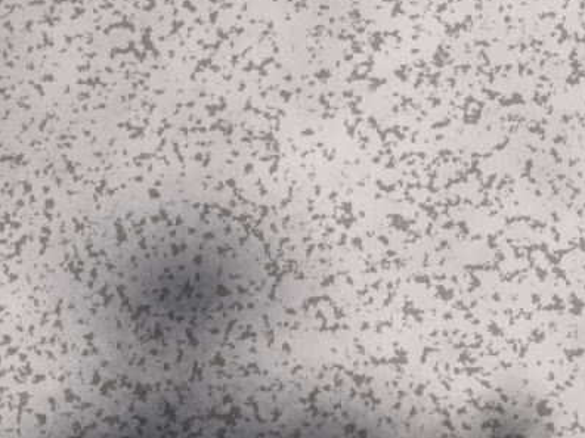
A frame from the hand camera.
Measure the straight-line distance from the point at column 343, row 255 to the point at column 253, row 205. Give it in inches.
-> 1.2 in
How far into the scene is the point at column 253, row 205, counting from the camera?
A: 30.2 in
B: 10.3 in
C: 17.6 in
D: 6.0 in
-> B
How far does the camera sit from the point at column 343, row 255?
A: 4.7 in
B: 10.0 in
C: 6.8 in
-> B
Let me know the depth of the point at column 380, row 277.
A: 9.8 in
B: 2.7 in
C: 5.2 in
-> A
